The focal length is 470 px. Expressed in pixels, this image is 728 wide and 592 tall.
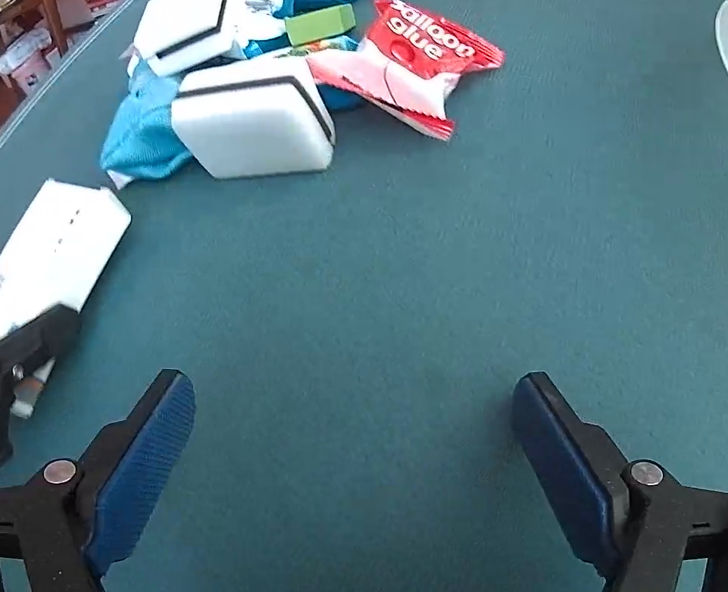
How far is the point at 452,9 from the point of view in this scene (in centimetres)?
23.9

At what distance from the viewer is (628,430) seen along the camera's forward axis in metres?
0.112

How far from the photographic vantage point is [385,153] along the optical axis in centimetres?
18.9

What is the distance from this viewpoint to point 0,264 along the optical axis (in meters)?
0.178

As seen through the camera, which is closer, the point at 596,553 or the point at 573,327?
the point at 596,553

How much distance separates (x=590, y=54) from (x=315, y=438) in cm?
21.3

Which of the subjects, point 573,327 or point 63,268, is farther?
point 63,268

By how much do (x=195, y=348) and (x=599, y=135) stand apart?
0.180 m

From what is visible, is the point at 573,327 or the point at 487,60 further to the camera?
the point at 487,60

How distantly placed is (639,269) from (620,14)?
174 mm

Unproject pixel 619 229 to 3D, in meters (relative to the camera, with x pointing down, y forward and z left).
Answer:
(-0.021, 0.143, -0.088)

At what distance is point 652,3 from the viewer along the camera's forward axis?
20.0 centimetres

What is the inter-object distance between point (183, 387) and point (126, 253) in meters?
0.119

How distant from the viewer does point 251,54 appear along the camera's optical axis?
0.722 feet

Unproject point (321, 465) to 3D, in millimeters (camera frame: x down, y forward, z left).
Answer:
(50, 132, 12)

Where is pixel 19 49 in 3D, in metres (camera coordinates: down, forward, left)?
(-1.500, 2.048, 2.205)

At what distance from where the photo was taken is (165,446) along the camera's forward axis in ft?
0.328

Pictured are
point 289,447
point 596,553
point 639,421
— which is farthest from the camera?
point 289,447

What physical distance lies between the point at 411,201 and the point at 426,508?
0.357ft

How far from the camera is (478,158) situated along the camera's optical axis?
0.175 meters

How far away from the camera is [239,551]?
0.404 feet

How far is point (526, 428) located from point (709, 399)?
0.060 metres

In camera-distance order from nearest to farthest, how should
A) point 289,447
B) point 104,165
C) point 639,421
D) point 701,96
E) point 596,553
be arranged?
point 596,553 → point 639,421 → point 289,447 → point 701,96 → point 104,165
